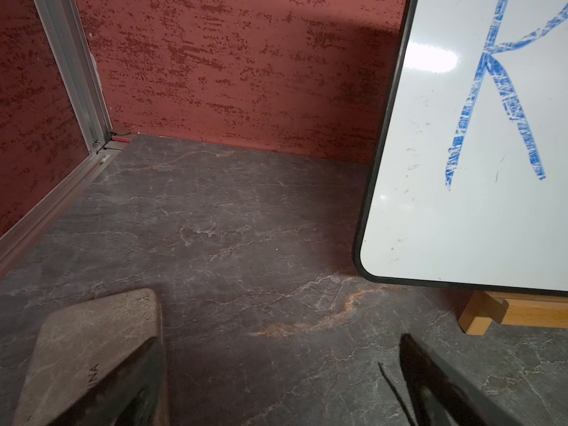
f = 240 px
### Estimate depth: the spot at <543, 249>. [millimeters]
About 203 millimeters.

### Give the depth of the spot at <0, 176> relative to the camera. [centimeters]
Around 26.8 centimeters.

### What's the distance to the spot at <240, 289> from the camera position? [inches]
Around 8.9 inches.

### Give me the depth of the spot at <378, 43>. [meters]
It's roughly 0.358 meters from the lens.

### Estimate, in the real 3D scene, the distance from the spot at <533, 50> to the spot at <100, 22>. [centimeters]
About 47.7 centimeters.

